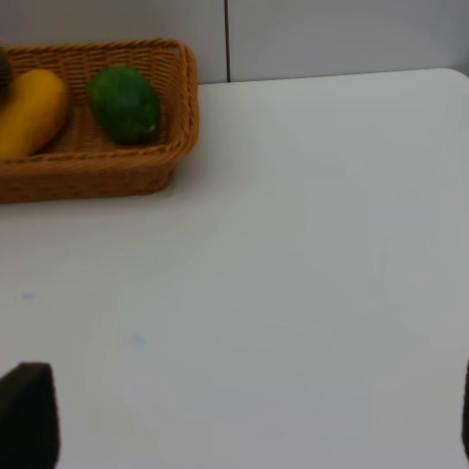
### How far are you from the tan basket seen at (82, 165)? Measure from the fingertips. Tell me briefly.
40.4 cm away.

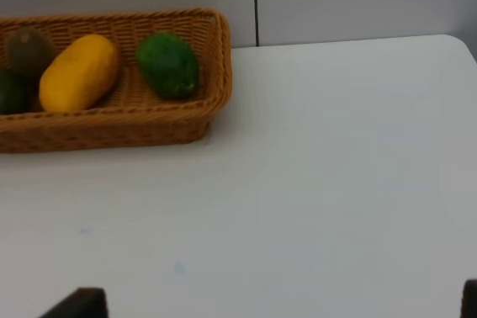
### How far are you from the tan basket seen at (129, 118)? Measure from the fingertips. Tell me briefly.
40.4 cm away.

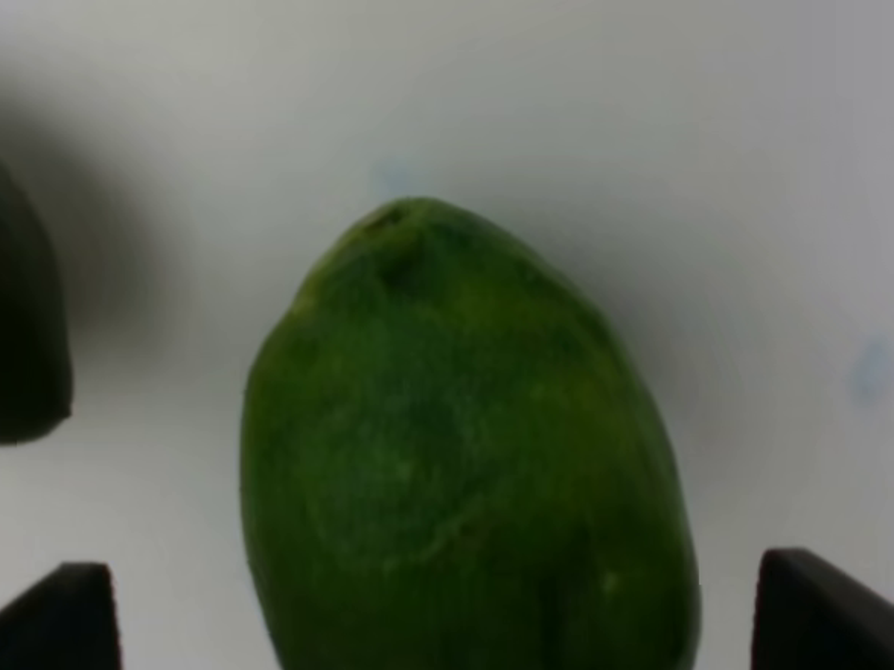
### How far are you from the green fruit seen at (472, 555)? Measure from the fingertips. Tell me briefly.
0.9 cm away.

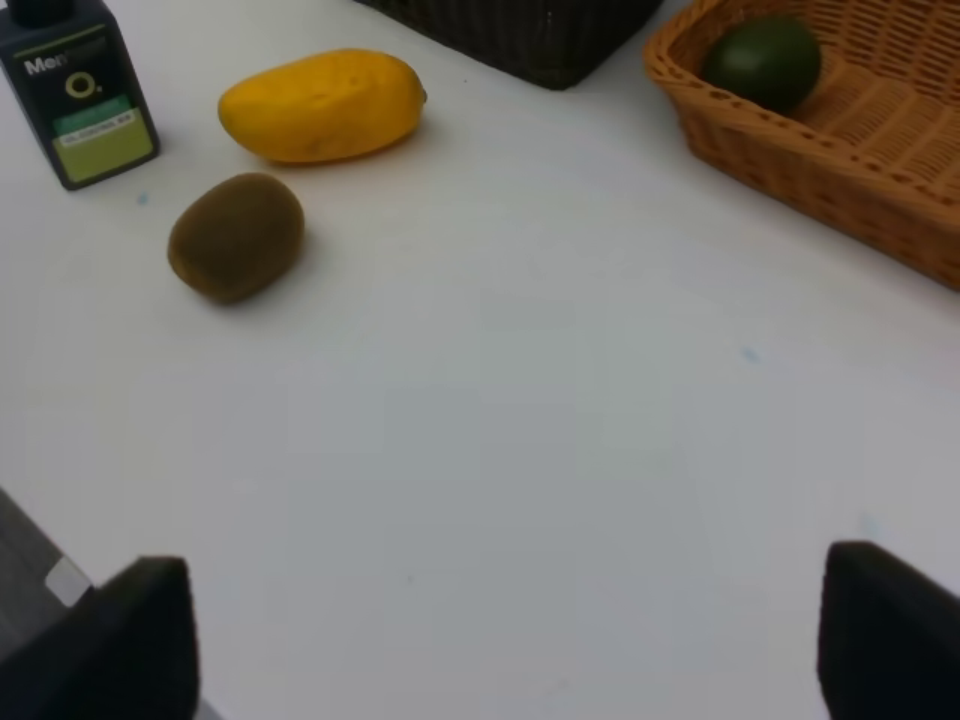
### How far are you from the tan basket seen at (864, 158)? Measure from the fingertips. Tell me briefly.
41.3 cm away.

